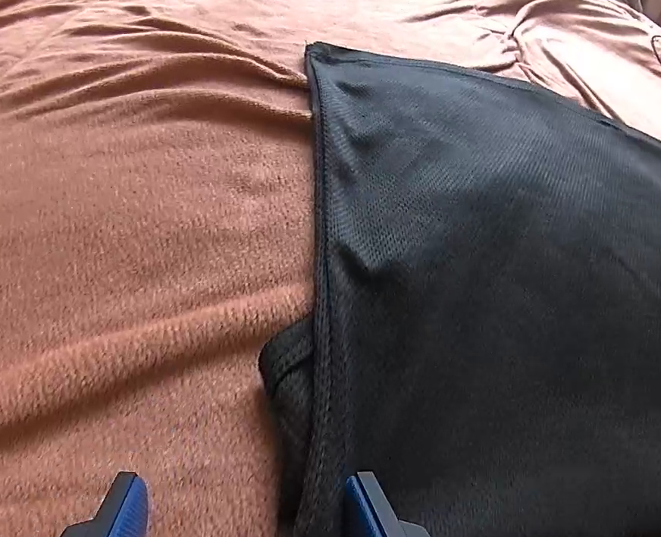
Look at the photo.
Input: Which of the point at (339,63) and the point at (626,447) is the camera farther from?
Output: point at (339,63)
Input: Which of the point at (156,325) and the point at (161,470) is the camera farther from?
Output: point at (156,325)
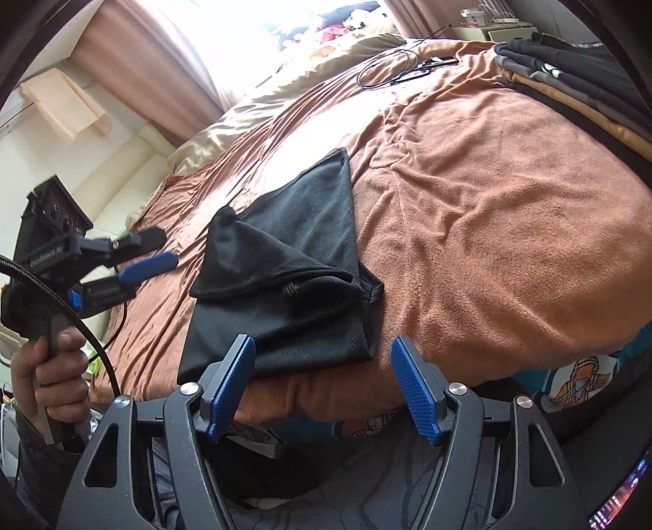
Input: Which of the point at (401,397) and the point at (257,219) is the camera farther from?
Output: point at (257,219)
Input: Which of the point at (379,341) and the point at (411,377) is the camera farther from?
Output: point at (379,341)
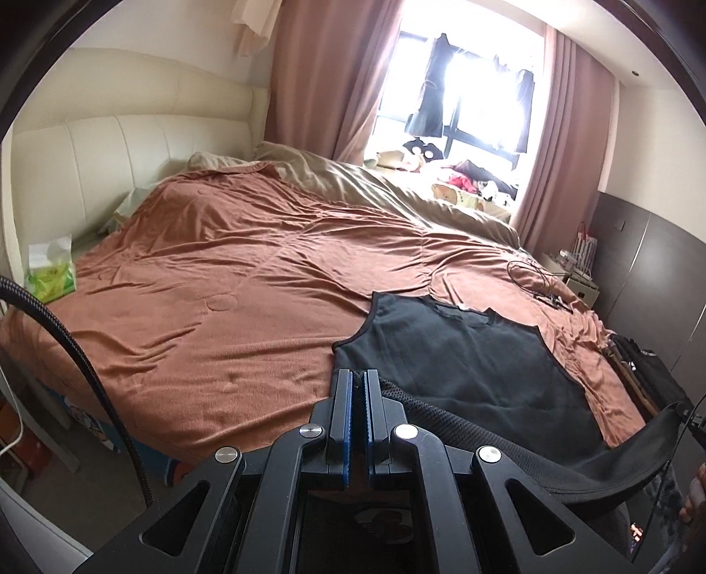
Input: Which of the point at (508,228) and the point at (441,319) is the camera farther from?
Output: point at (508,228)
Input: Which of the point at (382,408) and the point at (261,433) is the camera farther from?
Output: point at (261,433)
